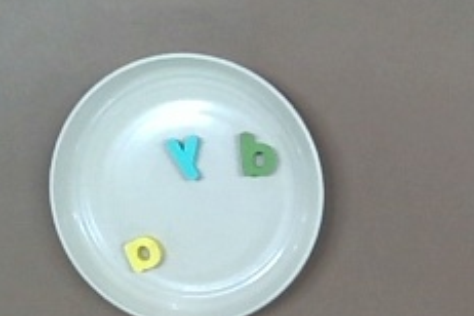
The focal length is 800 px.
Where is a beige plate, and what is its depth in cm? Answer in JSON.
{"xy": [210, 296], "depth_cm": 60.1}
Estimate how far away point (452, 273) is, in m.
0.603
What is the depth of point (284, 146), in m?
0.579
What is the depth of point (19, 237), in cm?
60.7
